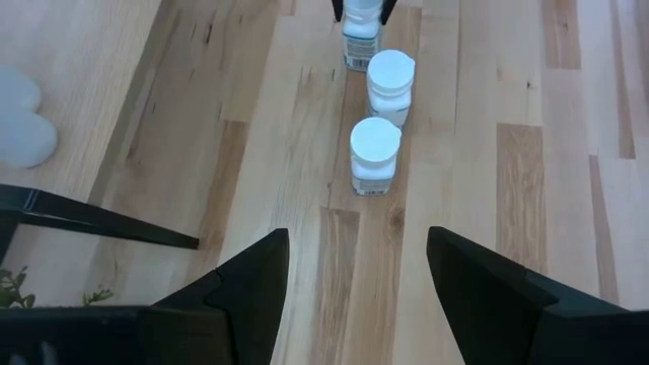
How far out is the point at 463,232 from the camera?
1.023ft

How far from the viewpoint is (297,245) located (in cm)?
31.8

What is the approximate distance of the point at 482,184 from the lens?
0.325 meters

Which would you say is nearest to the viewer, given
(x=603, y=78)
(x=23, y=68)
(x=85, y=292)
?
(x=23, y=68)

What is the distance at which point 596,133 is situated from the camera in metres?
0.333

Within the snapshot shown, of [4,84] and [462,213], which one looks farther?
[462,213]

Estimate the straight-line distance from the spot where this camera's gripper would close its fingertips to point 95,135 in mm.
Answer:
186

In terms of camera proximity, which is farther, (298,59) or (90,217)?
(298,59)

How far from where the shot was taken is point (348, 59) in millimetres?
362

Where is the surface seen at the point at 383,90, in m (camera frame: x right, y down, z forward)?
(0.047, -0.081, 0.278)

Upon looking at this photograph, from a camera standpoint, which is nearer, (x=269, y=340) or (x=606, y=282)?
(x=269, y=340)

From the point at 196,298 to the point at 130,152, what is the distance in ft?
1.175

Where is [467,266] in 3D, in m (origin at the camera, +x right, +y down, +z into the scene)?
(0.034, 0.020, 0.080)

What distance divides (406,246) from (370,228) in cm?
3.7

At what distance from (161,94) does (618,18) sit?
531 millimetres

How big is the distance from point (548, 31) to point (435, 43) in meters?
0.129

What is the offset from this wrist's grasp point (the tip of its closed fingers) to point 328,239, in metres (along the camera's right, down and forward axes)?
(-0.010, 0.033, 0.208)

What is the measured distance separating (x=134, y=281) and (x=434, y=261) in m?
0.316

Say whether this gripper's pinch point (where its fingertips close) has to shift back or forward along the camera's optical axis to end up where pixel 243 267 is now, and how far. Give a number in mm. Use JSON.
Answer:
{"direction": "back", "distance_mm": 34}

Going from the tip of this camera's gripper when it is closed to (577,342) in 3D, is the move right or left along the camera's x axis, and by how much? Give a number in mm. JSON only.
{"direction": "right", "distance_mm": 28}

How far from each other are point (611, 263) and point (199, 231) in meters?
0.389

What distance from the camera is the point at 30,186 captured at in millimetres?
191

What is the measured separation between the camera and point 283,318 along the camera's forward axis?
0.299 meters

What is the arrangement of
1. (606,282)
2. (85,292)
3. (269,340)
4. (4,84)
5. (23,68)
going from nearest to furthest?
(269,340), (4,84), (23,68), (606,282), (85,292)

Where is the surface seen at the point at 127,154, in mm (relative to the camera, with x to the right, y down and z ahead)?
(-220, -34, 357)

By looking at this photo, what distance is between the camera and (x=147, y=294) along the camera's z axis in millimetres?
312

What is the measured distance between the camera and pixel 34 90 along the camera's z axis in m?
0.208
